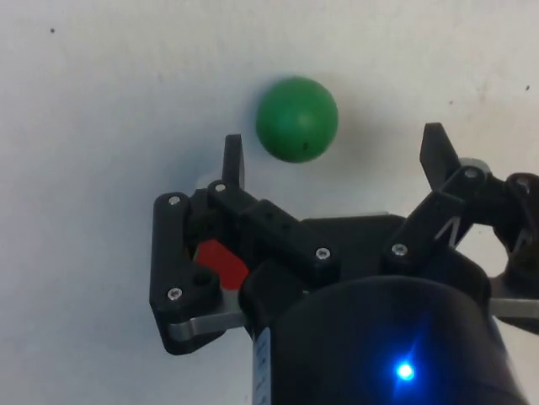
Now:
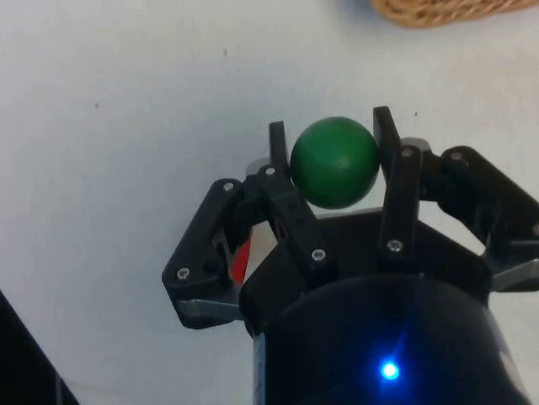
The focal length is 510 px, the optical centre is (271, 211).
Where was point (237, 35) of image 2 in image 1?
out of view
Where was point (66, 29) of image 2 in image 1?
out of view
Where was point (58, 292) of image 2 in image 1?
out of view
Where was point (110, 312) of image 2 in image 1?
[55, 323]
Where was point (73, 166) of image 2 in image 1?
[10, 122]
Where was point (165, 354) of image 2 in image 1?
[126, 375]
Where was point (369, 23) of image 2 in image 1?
out of view
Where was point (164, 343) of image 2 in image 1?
[126, 363]
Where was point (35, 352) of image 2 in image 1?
out of view
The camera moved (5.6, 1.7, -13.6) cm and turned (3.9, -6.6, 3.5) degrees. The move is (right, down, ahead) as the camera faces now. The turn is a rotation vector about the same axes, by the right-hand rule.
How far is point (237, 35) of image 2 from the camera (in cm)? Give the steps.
Same point in image 1: out of view, so can't triangulate
Depth by eye ≈ 37.6 cm
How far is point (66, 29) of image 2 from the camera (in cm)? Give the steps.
Same point in image 1: out of view, so can't triangulate
Depth by eye ≈ 38.0 cm
